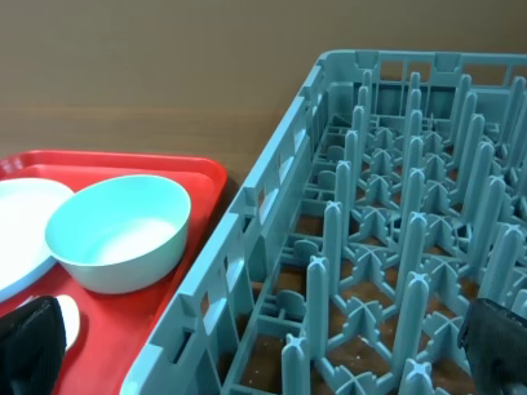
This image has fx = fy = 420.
A grasp on the empty bowl requires a jaw opening of about 11.4 cm.
In camera coordinates, the empty bowl has a depth of 39.3 cm.
